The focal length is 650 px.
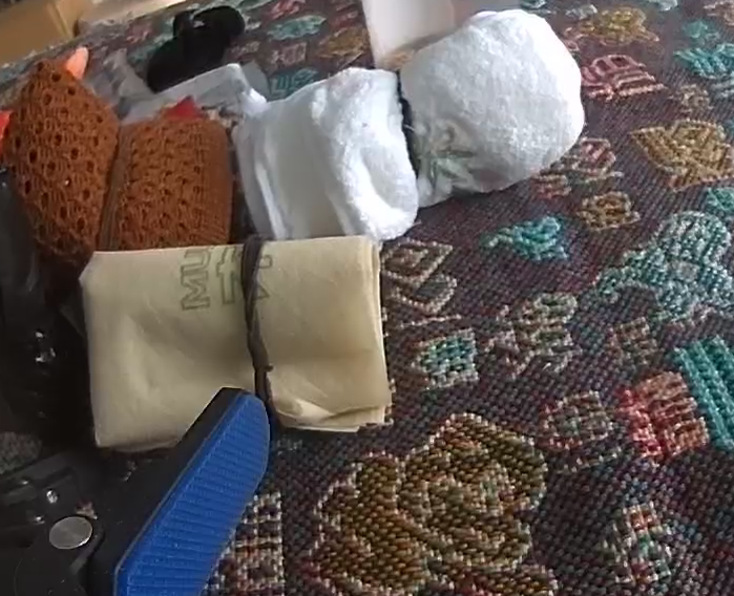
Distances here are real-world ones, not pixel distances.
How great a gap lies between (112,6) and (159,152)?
9.070ft

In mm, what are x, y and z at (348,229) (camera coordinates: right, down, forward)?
(-7, -25, 243)

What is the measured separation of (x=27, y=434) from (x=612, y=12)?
0.422 metres

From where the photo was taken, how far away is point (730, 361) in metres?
0.186

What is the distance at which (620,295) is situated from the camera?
0.222 m

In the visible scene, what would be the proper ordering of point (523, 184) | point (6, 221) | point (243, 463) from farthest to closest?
point (523, 184) → point (6, 221) → point (243, 463)

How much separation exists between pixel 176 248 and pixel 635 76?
0.252 meters

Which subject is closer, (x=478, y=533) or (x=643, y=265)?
(x=478, y=533)

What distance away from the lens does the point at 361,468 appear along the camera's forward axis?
0.202 metres

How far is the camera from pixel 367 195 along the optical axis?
0.241m

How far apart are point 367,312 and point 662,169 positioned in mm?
154

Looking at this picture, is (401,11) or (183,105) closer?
(401,11)

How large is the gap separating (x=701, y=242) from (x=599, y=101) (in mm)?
120

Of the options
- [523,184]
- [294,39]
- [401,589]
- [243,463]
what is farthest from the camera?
[294,39]

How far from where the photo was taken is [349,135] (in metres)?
0.233

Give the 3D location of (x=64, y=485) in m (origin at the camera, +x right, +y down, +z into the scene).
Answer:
(-0.108, 0.066, 0.203)

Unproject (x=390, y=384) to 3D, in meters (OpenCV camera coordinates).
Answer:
(0.007, 0.030, 0.226)

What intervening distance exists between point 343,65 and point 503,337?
258mm

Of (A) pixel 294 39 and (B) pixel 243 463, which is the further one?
(A) pixel 294 39

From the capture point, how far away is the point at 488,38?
23.8cm

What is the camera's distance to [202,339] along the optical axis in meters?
0.204

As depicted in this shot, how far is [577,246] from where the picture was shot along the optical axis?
247mm

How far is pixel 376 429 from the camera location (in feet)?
0.696
